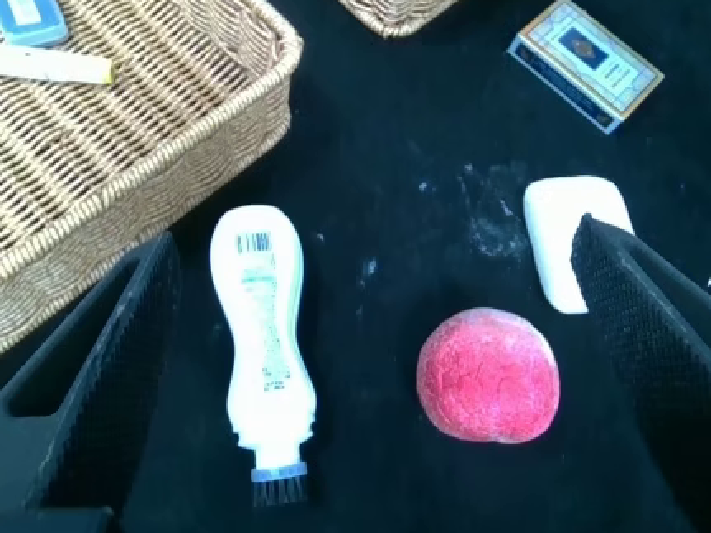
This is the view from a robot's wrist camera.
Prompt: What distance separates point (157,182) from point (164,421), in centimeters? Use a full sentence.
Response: The distance separating point (157,182) and point (164,421) is roughly 12.1 centimeters.

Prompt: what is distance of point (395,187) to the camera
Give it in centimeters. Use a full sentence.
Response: Seen from the camera, point (395,187) lies at a depth of 34.2 centimeters.

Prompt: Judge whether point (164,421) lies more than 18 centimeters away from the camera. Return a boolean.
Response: true

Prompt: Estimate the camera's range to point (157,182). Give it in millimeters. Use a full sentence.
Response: Point (157,182) appears at a camera distance of 257 millimeters.

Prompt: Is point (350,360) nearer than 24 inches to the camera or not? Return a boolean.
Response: true

